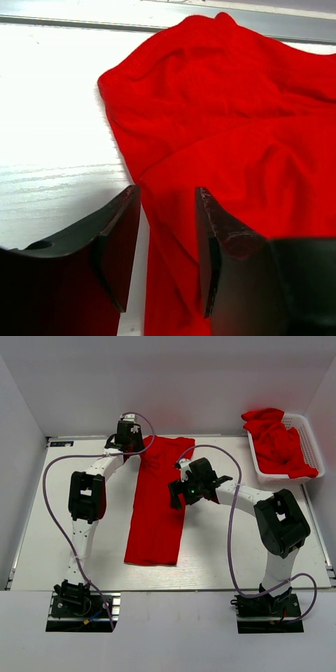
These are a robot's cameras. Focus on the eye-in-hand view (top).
(1) What lateral offset do the fingertips have to make up to be aligned with the metal rail at 56,9? Reply in plain English.
Solution: Close to 0.075 meters left.
(2) what depth is the metal rail at 56,9 at
Reply in plain English.
Solution: It's roughly 0.192 meters from the lens.
